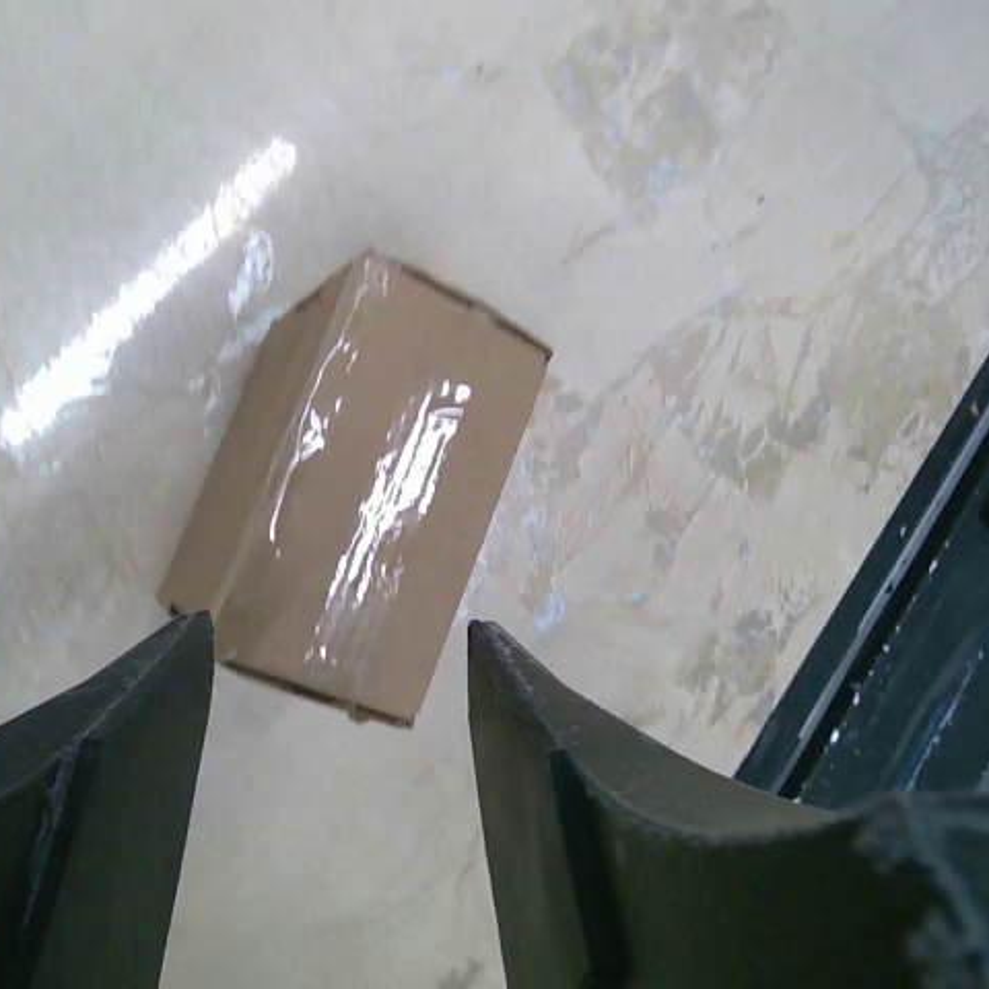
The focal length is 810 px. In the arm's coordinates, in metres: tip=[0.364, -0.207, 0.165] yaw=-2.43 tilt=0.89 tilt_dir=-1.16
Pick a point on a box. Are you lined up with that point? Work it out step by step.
Box: pixel (330, 544)
Spot straight below the gripper: (273, 599)
Gap right in the picture ≈ 0.015 m
Gap up in the picture ≈ 0.013 m
Picture right, in the arm's axes = (cos(yaw), sin(yaw)) = (cos(-2.43), sin(-2.43)) = (-0.757, -0.653)
Picture up, in the arm's axes = (-sin(yaw), cos(yaw)) = (0.653, -0.757)
Move = gap right * picture right + gap up * picture up = 0.015 * (-0.757, -0.653) + 0.013 * (0.653, -0.757) = (-0.003, -0.020) m
New position = tip + move = (0.364, -0.207) + (-0.003, -0.020) = (0.361, -0.227) m
Length of the move = sqrt((-0.003)^2 + (-0.020)^2) = 0.02022 m
Lined up (within 0.02 m)? 0.02022 >= 0.02, so no
